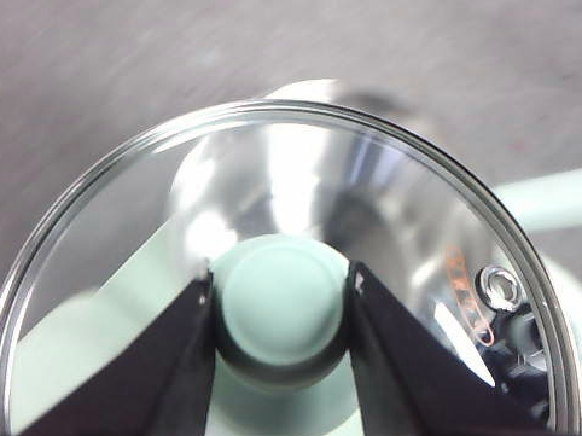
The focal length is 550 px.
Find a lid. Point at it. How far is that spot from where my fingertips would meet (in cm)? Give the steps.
Where the fingertips would meet: at (286, 285), depth ~ 12.3 cm
Lid: at (246, 190), depth ~ 17.2 cm
Ahead = object depth - fingertip depth = 17.2 - 12.3 = 4.9 cm
Right of the fingertips ~ -1.2 cm
Down from the fingertips ~ -1.8 cm
Distance = sqrt(ahead**2 + right**2 + down**2) = sqrt(4.9**2 + (-1.2)**2 + (-1.8)**2) = 5.4 cm
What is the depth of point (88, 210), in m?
0.159
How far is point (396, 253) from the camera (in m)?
0.163
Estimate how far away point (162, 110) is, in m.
0.446
